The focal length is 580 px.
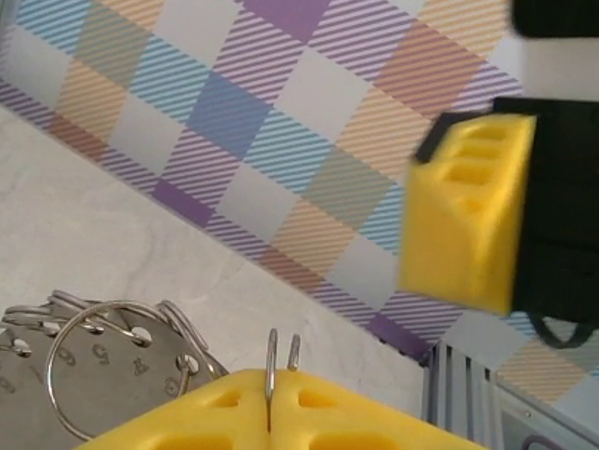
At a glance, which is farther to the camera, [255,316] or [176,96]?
[176,96]

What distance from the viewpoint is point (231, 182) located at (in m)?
0.772

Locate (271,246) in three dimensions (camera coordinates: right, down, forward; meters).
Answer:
(-0.039, 0.029, 0.803)

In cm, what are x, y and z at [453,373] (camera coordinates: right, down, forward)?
(19.6, 18.9, 77.1)

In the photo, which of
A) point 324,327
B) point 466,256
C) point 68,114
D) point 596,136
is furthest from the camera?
point 68,114

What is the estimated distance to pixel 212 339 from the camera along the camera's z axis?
1.996 ft

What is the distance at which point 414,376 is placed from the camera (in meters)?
0.730

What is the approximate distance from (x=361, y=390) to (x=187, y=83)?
421 millimetres

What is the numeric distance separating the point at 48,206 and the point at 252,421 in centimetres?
61.7

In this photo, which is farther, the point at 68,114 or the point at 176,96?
the point at 68,114

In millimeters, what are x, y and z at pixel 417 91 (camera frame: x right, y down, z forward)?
(134, -153, 660)

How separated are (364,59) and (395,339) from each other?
0.385 metres

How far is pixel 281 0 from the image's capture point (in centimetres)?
64.3

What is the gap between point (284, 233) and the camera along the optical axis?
0.789 metres

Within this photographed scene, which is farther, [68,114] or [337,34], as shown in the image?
[68,114]

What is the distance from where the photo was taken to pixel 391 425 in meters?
0.074

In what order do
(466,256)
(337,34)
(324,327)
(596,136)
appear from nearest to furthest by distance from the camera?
1. (466,256)
2. (596,136)
3. (337,34)
4. (324,327)

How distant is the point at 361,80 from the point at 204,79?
195 mm

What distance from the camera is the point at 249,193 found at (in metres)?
0.773

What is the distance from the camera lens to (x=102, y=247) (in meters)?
0.624

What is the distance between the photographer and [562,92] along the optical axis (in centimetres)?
18.3

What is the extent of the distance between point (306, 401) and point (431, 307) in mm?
733

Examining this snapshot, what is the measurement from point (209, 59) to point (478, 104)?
0.320m
